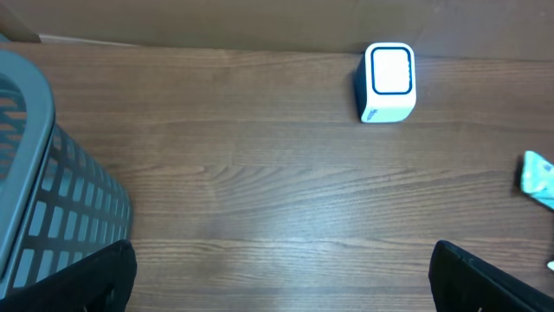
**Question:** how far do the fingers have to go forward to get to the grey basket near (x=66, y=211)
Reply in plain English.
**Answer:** 5.5 in ahead.

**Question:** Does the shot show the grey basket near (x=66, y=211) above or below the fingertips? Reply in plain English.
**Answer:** The grey basket near (x=66, y=211) appears above the fingertips in the shot.

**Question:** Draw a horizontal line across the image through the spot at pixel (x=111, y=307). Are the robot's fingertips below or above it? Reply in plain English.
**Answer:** In the image, the robot's fingertips are above the spot at pixel (x=111, y=307).

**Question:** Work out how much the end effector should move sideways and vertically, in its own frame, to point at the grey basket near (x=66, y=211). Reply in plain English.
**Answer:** Shift 7.8 in left and 3.4 in down.

